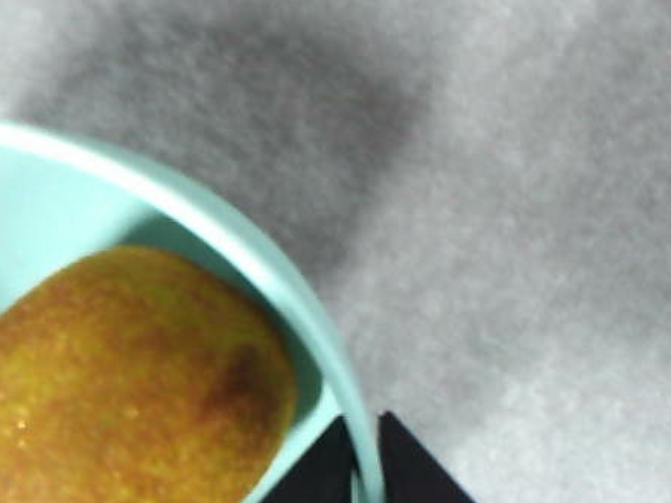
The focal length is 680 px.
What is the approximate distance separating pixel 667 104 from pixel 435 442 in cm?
8.5

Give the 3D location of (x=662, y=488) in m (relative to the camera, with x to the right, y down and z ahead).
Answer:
(0.071, 0.052, 0.146)

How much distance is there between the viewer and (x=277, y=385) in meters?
0.124

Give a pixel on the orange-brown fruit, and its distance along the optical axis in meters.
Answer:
(99,420), 0.101 meters

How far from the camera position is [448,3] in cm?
12.9

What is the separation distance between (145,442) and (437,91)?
0.270 ft

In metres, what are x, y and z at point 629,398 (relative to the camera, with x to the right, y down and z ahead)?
(0.062, 0.031, 0.142)

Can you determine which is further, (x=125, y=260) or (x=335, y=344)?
(x=125, y=260)

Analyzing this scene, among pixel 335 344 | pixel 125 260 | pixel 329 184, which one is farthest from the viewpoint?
pixel 329 184

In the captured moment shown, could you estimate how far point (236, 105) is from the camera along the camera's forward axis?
0.141 m

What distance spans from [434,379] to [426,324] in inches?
0.51

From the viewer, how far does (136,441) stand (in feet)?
0.334

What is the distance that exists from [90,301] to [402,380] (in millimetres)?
70

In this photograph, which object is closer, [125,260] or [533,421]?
[125,260]

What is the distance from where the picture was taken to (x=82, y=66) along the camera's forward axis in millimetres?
144

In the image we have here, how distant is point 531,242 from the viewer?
0.138m

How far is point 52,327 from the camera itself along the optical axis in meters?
0.108

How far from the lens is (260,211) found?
0.480 ft
